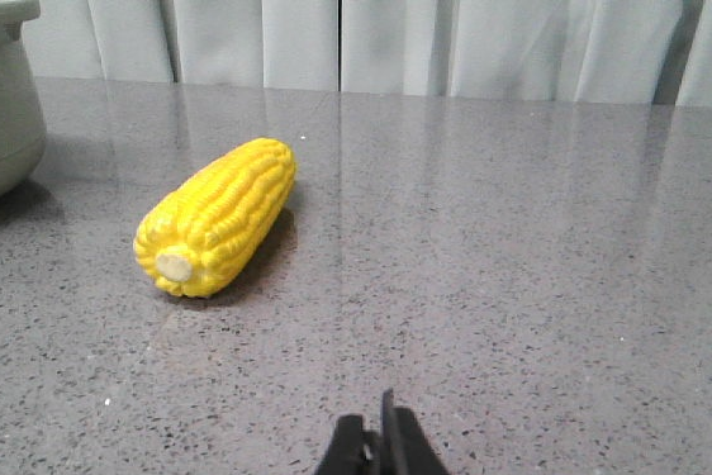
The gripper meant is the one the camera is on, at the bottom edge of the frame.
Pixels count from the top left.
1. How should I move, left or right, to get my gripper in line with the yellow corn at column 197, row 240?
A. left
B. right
A
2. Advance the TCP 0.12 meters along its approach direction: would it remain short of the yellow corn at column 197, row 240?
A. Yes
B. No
A
